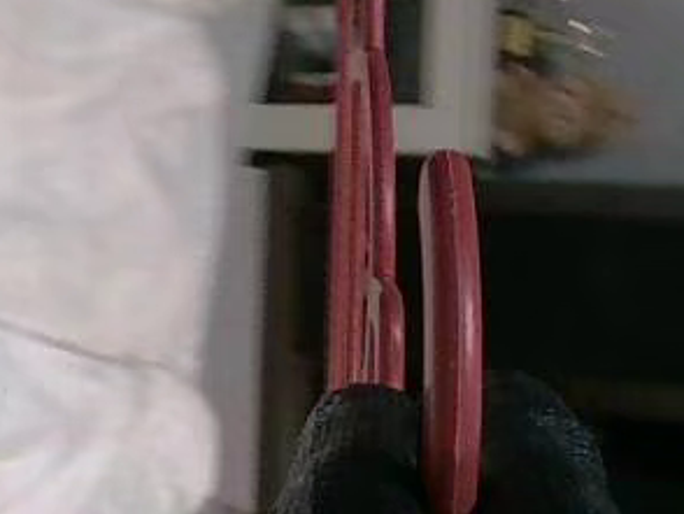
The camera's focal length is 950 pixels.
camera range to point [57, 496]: 481 millimeters.
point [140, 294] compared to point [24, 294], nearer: Point [24, 294].
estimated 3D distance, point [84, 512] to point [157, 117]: 249 millimeters.
